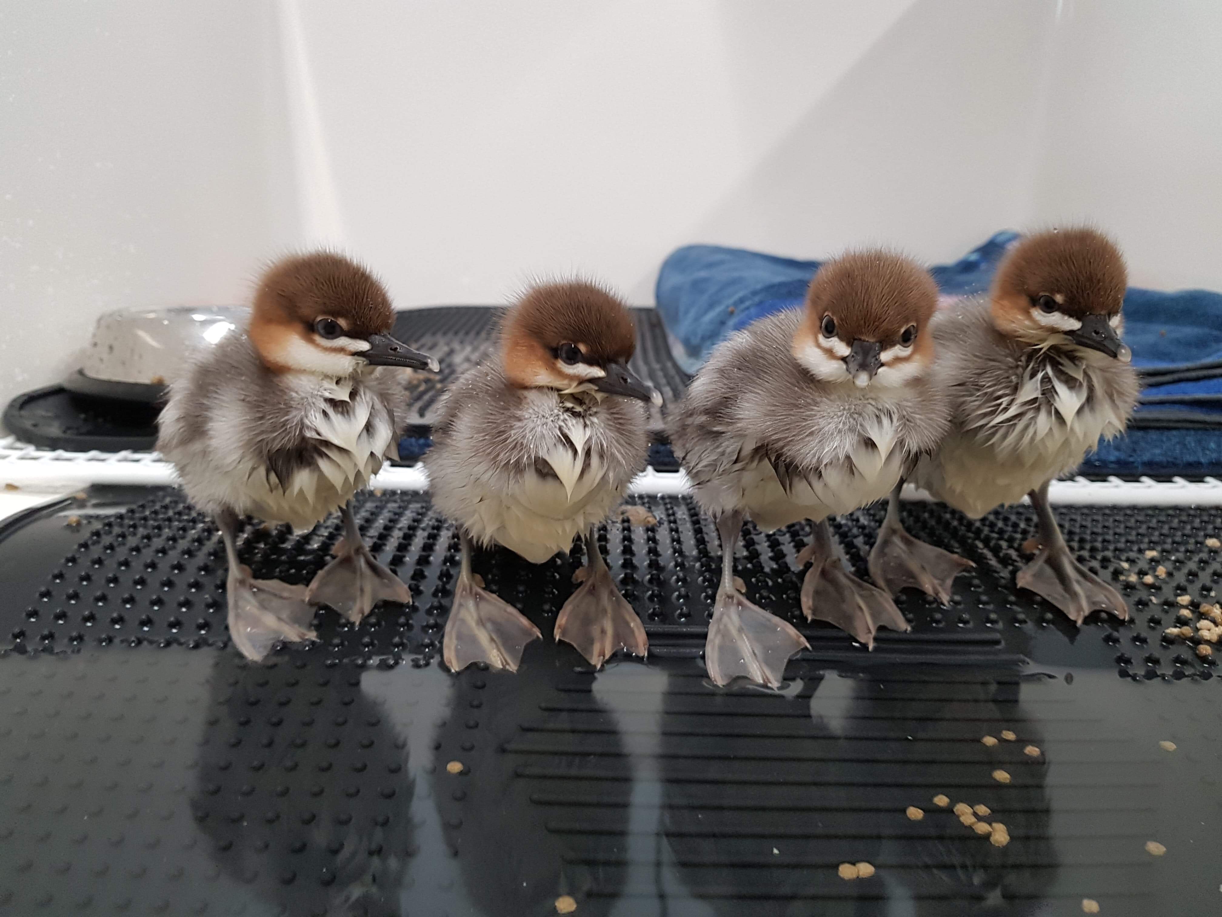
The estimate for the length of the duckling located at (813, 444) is 13.0 cm.
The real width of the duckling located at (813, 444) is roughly 6.8 cm.
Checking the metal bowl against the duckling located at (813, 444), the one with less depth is the duckling.
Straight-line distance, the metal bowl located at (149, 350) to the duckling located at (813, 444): 33.4 cm.
